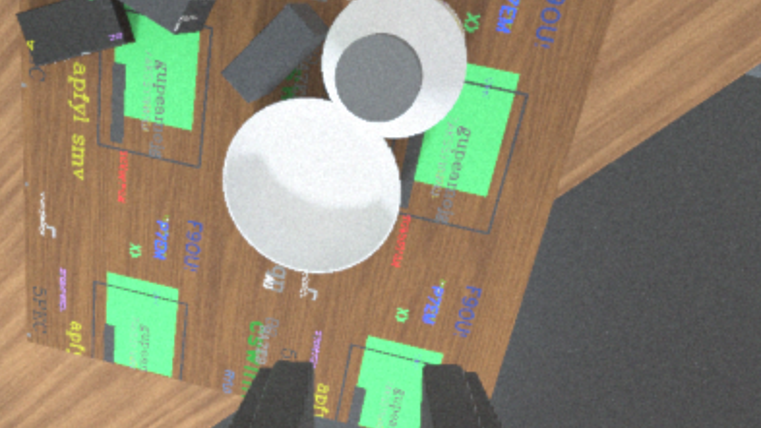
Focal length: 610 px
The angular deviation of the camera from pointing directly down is 20 deg.
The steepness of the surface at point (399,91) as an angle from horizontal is 0 deg.
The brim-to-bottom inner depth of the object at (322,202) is 2.4 centimetres.
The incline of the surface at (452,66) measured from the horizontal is 62 deg.
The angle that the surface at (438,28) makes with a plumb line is 27 deg.
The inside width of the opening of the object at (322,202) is 11.0 centimetres.
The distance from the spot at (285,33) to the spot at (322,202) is 11.5 centimetres.
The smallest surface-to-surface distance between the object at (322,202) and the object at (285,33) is 0.7 centimetres.
